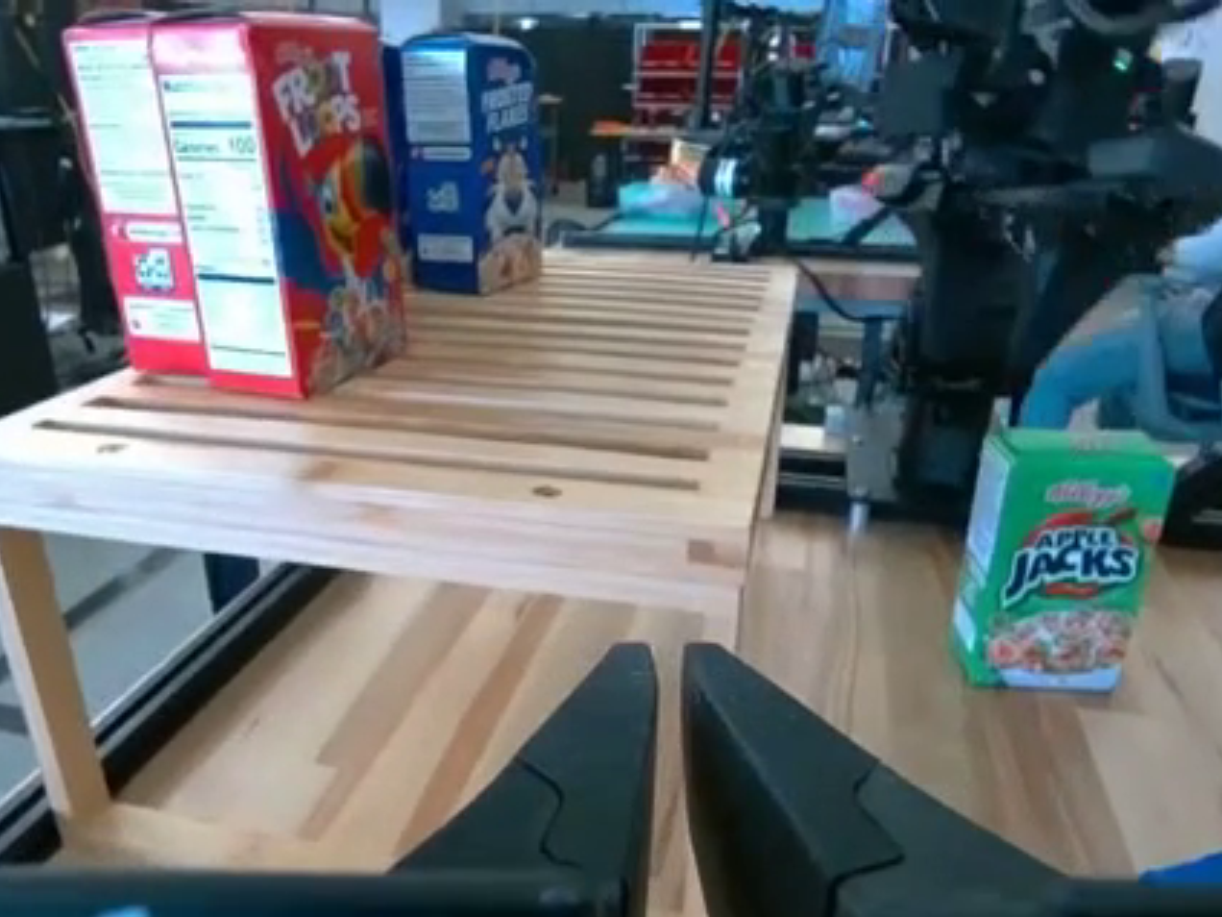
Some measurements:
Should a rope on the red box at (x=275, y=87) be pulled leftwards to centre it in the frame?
no
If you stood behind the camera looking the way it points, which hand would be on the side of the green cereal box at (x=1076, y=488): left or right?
right
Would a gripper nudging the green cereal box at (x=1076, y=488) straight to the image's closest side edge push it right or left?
right
